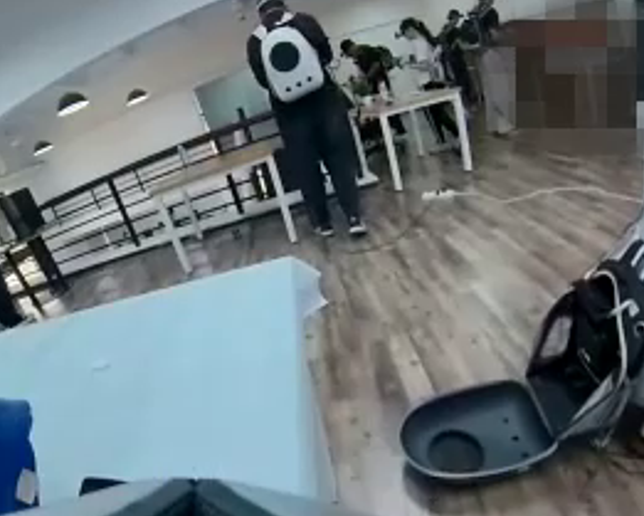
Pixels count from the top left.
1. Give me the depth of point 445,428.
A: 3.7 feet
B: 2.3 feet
A
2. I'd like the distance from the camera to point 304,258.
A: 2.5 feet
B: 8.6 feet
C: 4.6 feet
B
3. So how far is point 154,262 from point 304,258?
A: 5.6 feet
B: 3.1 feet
A
